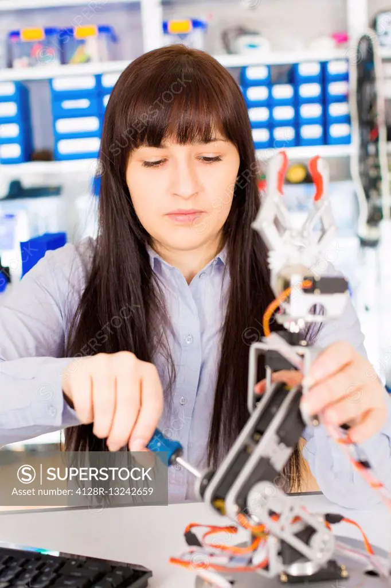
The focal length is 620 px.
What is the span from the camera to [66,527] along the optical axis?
70cm

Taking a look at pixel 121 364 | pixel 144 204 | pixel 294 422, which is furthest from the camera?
pixel 144 204

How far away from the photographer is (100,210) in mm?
1013

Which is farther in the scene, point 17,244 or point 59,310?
point 17,244

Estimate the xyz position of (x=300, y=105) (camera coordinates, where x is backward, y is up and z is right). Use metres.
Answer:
(-2.22, 0.67, 0.38)

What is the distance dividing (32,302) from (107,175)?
0.24 meters

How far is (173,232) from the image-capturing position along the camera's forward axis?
0.90 metres

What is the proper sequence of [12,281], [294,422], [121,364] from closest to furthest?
1. [294,422]
2. [121,364]
3. [12,281]

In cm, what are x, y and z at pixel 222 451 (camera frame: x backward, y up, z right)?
(-95, -24, 4)

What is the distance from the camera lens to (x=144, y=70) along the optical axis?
0.89 meters

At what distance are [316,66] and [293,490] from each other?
169cm

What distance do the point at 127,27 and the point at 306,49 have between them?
0.70 m

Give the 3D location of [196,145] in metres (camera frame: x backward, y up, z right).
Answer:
(-0.87, 0.21, 0.00)

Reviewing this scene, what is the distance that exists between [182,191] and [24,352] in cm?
36

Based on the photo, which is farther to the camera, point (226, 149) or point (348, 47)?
point (348, 47)

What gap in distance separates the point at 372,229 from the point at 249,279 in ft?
4.83

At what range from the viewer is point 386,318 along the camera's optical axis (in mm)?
2408

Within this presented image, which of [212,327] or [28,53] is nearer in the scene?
[212,327]

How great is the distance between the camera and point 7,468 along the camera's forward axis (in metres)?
1.78

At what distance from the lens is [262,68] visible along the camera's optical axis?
2.20m

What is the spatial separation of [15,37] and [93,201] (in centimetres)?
128

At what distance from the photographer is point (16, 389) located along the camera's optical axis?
757mm

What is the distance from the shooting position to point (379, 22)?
2.29m
